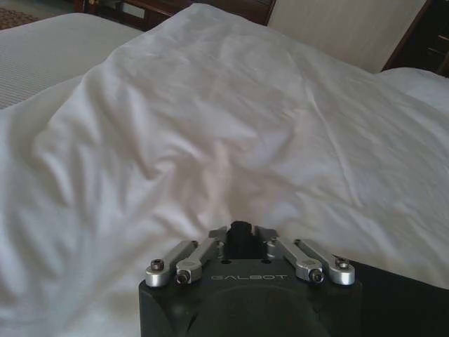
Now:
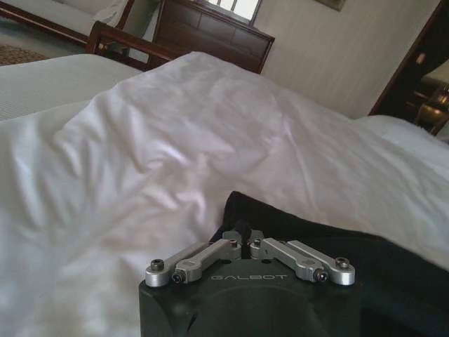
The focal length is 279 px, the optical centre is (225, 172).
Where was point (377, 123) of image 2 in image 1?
[403, 79]
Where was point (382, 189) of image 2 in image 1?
[422, 164]
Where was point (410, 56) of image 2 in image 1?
out of view
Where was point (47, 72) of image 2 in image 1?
[33, 39]
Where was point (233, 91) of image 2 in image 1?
[244, 52]
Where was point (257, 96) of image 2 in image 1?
[272, 56]
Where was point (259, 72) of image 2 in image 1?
[266, 24]
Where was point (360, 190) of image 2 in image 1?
[400, 169]
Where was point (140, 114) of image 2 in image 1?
[142, 96]
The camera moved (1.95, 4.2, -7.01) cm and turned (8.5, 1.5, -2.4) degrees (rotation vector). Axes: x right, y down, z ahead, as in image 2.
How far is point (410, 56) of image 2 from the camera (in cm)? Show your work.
Match in image 1: out of view, so can't triangulate
Depth by eye ≈ 311.2 cm
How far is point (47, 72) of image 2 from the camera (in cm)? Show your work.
Match in image 1: (33, 39)
Lens distortion: small
With the camera's turn undone = (33, 39) rotated by (-8.5, -1.5, 2.4) degrees = (39, 77)
Parallax in x = 39 - 47 = -8 px, too small to triangulate
Depth by eye ≈ 93.1 cm
